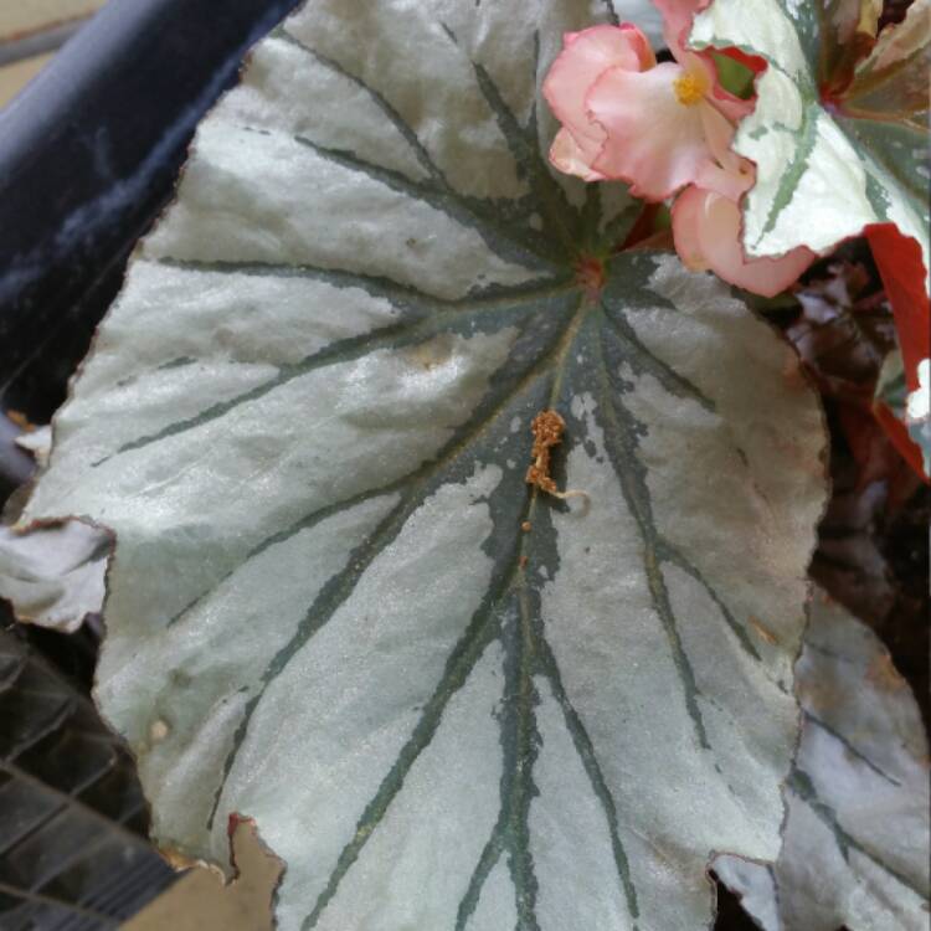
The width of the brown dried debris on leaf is 0.6cm.
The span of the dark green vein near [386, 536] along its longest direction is 12.0cm.
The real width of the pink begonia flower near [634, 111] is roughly 3.2cm.
